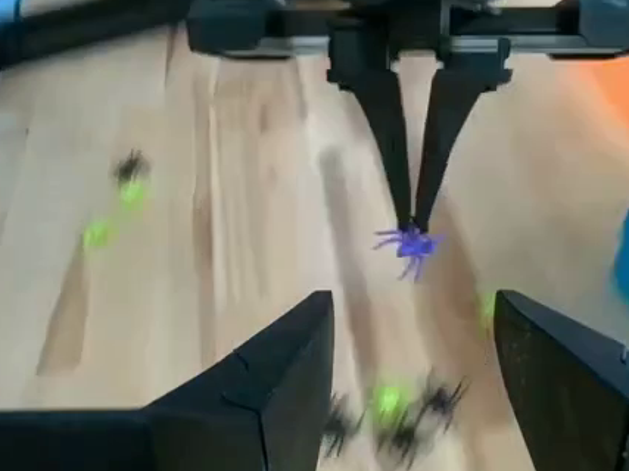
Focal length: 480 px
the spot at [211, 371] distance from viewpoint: 7 cm.
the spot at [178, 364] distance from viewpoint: 32 cm.
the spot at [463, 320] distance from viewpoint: 29 cm.
